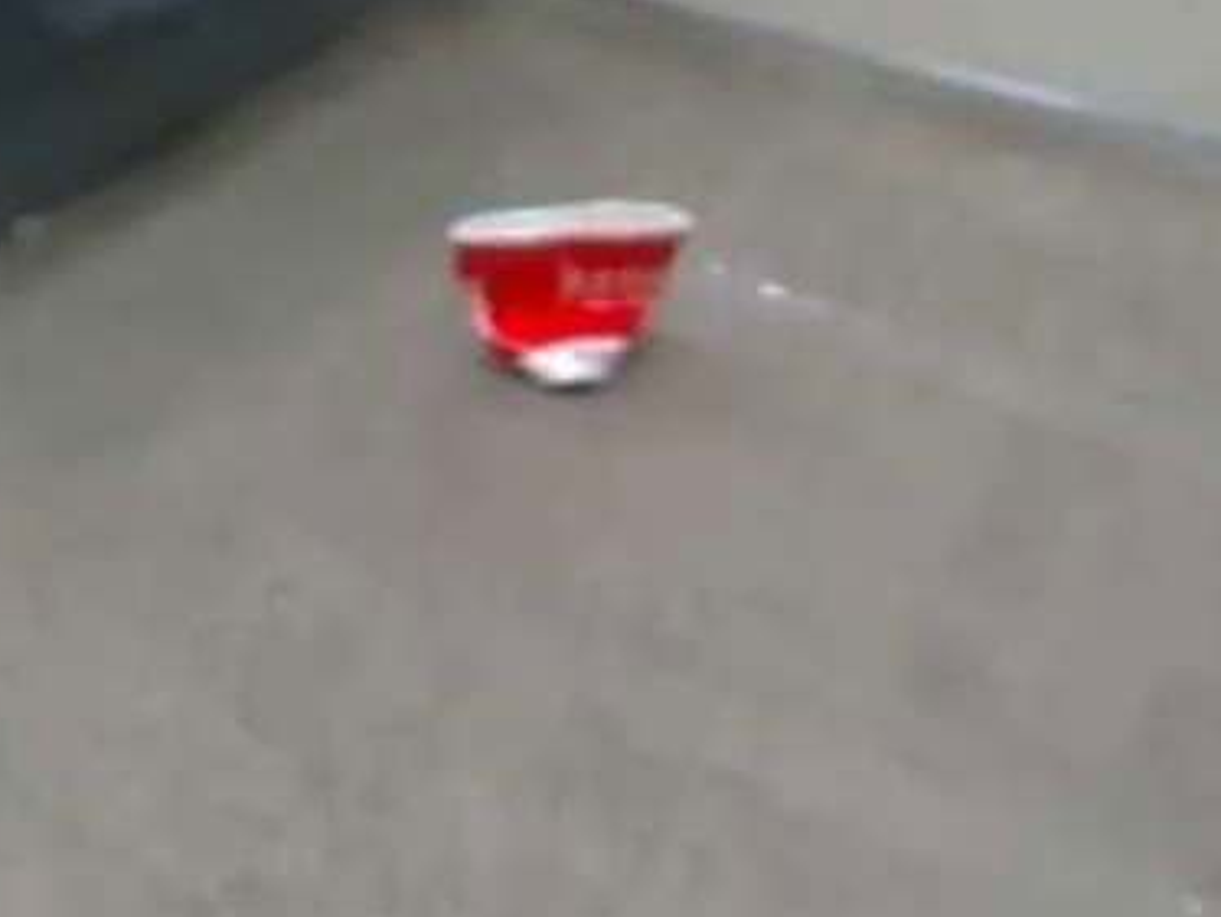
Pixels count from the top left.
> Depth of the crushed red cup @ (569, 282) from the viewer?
about 40.9 inches
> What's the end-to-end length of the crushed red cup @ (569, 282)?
about 5.1 inches
